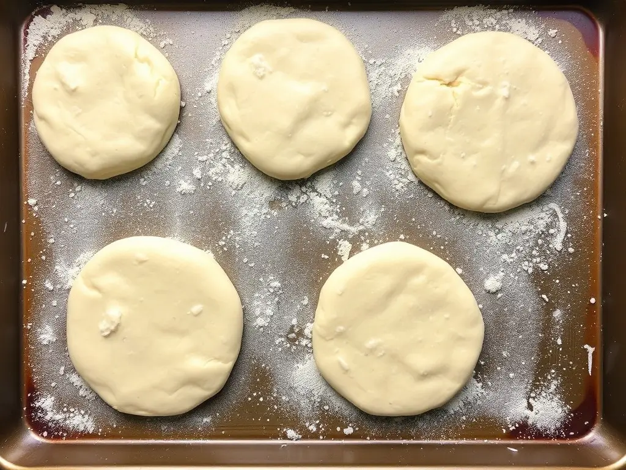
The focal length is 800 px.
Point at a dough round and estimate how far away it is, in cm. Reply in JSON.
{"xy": [489, 122], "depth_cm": 45.9}
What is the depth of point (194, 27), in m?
0.478
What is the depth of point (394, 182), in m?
0.475
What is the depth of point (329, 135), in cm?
45.8
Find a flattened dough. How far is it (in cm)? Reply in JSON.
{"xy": [153, 325], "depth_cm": 45.7}
